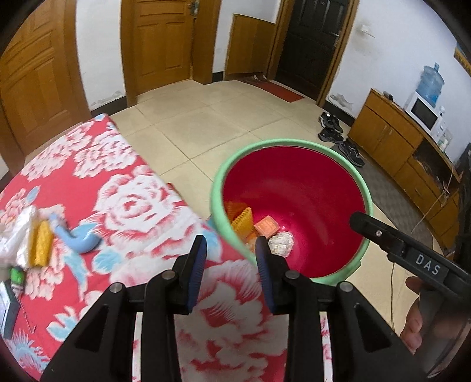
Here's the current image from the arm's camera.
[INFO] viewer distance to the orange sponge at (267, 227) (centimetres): 42.1
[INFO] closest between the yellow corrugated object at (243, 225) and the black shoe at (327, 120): yellow corrugated object
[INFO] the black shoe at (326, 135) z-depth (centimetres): 127.6
